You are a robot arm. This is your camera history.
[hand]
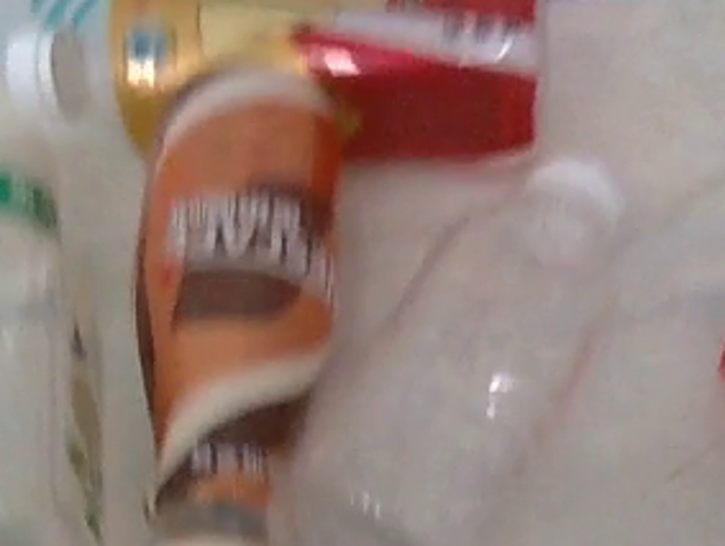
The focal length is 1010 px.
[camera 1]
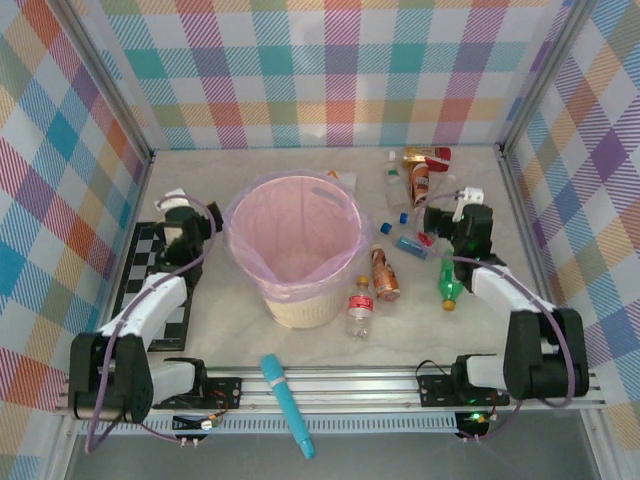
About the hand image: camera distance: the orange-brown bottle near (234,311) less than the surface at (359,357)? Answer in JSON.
{"result": true}
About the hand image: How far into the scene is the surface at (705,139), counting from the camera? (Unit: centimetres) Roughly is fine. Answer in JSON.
{"result_cm": 36}
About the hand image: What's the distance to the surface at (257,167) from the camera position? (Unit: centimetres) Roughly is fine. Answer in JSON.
{"result_cm": 28}
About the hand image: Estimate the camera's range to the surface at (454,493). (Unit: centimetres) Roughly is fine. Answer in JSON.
{"result_cm": 27}
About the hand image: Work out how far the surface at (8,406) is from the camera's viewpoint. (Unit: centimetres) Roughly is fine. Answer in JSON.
{"result_cm": 24}
